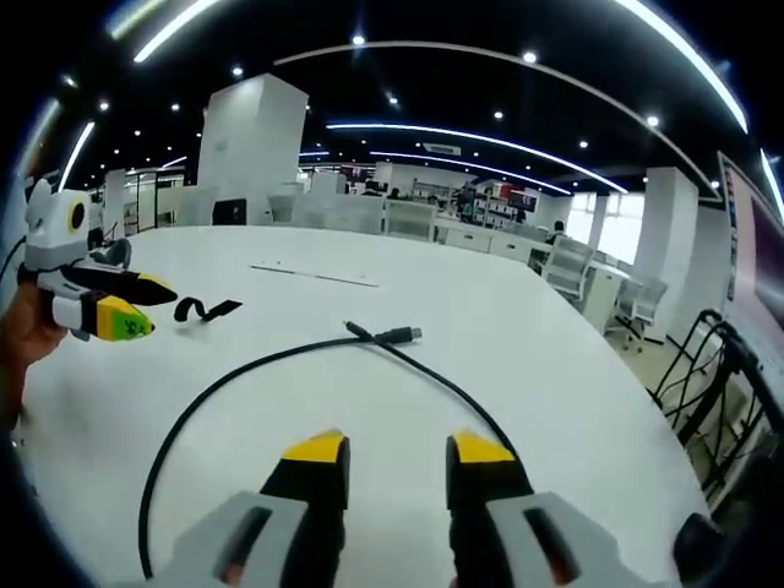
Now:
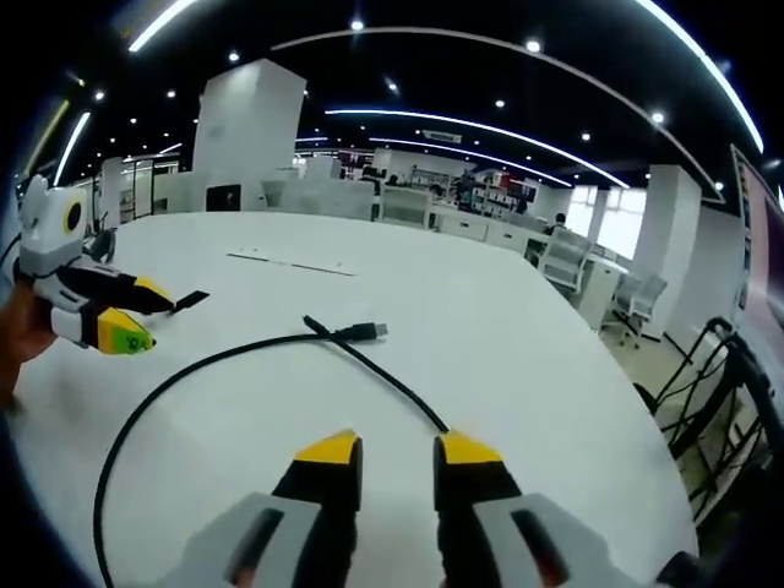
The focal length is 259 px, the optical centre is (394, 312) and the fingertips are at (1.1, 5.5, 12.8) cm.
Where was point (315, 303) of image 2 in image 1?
[348, 310]
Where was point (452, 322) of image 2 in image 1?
[475, 326]
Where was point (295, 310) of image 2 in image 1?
[331, 317]
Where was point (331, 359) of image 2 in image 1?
[373, 361]
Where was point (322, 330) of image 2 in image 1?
[364, 333]
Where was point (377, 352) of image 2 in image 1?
[416, 353]
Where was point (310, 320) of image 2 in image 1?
[352, 325]
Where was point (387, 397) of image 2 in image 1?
[431, 395]
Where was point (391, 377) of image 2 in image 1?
[435, 373]
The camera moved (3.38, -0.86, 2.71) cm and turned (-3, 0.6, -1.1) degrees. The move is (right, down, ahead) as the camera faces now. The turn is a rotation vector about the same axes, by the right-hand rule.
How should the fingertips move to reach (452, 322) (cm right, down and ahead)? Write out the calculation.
Same point in image 1: (475, 326)
Lens distortion: too large to triangulate
Estimated depth ≈ 32.1 cm
Right of the camera ≈ 7.4 cm
Down from the camera ≈ 1.3 cm
From the fingertips = (right, down, depth) - fingertips = (7.4, 1.3, 32.1) - (1.1, 5.5, 12.8) = (6.3, -4.2, 19.3) cm
Between the fingers? no
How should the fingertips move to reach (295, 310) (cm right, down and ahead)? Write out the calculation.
Same point in image 1: (331, 317)
Lens distortion: too large to triangulate
Estimated depth ≈ 29.1 cm
Right of the camera ≈ -11.7 cm
Down from the camera ≈ -0.2 cm
From the fingertips = (right, down, depth) - fingertips = (-11.7, -0.2, 29.1) - (1.1, 5.5, 12.8) = (-12.8, -5.7, 16.3) cm
Between the fingers? no
